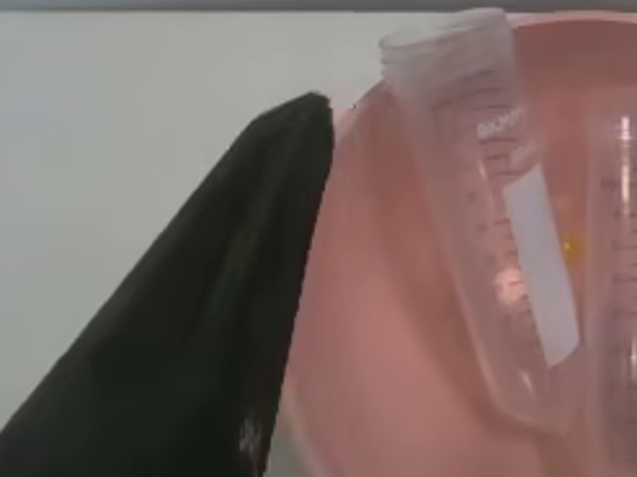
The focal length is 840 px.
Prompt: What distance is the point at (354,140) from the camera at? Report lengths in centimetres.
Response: 20.2cm

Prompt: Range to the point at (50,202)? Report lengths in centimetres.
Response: 28.9cm

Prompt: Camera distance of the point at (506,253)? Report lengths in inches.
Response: 8.8in

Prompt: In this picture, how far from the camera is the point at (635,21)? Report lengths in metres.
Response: 0.203m

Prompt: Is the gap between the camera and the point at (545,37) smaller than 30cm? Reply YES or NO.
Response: YES

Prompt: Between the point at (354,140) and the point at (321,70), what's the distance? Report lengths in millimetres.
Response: 102mm

